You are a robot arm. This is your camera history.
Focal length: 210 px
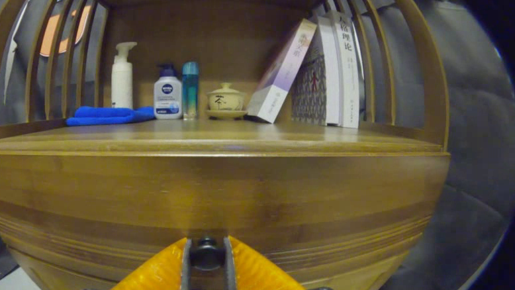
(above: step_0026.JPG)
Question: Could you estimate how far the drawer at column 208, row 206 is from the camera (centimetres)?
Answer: 14

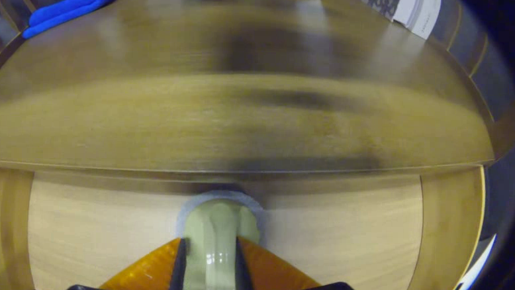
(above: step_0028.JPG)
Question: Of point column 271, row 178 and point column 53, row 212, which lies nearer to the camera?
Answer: point column 271, row 178

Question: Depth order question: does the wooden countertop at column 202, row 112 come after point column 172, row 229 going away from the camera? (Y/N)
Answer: N

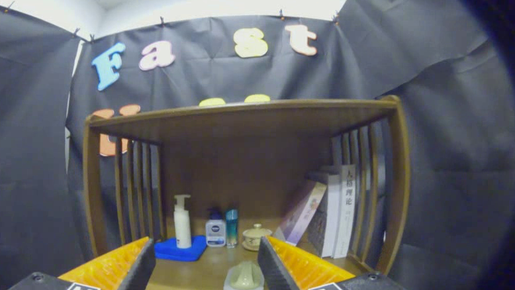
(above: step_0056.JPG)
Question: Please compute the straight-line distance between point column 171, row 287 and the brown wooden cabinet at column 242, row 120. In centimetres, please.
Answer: 41

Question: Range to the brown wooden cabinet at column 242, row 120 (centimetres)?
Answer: 37

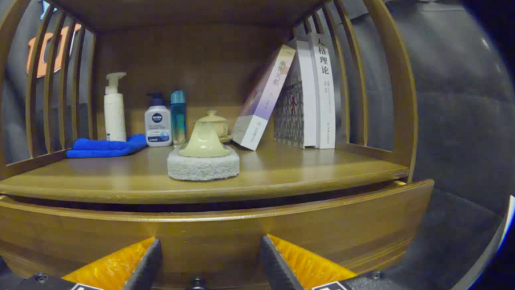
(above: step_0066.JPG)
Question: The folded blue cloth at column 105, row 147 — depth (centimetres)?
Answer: 31

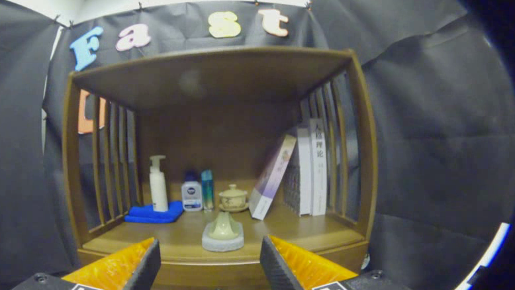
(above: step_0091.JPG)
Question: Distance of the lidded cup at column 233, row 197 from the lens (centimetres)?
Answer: 56

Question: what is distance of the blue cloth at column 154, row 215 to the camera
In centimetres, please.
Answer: 47

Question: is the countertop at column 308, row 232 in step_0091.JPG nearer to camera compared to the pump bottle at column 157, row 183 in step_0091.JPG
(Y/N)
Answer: Y

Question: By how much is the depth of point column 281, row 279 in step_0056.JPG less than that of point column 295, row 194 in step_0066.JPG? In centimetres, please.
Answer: 9

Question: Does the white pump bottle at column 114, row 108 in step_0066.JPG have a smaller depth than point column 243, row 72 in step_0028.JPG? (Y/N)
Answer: N

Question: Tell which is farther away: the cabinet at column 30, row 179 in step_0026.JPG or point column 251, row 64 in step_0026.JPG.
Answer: point column 251, row 64 in step_0026.JPG

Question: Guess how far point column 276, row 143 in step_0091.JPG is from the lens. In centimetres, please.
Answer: 61

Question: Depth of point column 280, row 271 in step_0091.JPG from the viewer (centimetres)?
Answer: 10

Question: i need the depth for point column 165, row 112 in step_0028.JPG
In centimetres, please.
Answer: 8

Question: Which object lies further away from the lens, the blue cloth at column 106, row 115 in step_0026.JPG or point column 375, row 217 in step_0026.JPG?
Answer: blue cloth at column 106, row 115 in step_0026.JPG

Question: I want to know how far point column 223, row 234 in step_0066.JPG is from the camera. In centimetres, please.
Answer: 14

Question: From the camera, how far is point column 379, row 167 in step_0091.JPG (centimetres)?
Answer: 85

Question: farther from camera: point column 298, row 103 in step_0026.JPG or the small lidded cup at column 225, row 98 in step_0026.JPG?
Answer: point column 298, row 103 in step_0026.JPG

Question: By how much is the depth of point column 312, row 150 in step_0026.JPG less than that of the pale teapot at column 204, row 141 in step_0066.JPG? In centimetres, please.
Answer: 6

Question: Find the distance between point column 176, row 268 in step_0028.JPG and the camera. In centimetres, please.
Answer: 9

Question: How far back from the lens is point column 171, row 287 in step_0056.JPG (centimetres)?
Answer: 31

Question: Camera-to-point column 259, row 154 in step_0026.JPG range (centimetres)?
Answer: 14

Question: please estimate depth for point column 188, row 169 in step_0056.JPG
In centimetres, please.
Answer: 62

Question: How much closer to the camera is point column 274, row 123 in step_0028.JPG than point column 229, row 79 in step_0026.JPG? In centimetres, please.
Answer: 38

